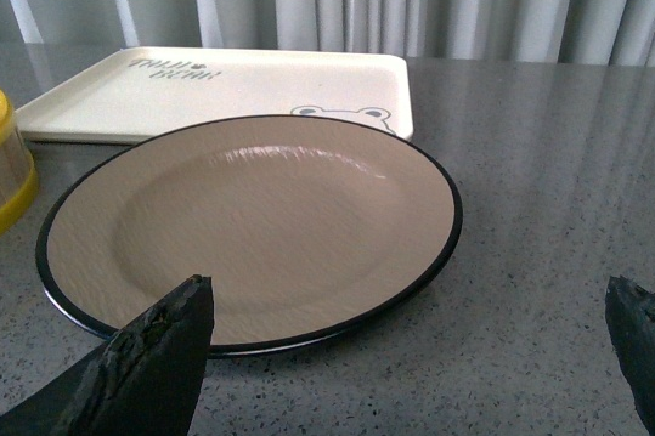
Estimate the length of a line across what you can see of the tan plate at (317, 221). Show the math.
Real span ≈ 20.9 cm
Opposite edges: (38, 261), (460, 209)
Apparent span = √((460 − 38)² + (261 − 209)²) = 425 px
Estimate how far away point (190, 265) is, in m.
0.267
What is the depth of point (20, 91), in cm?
56.1
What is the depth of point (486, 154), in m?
0.433
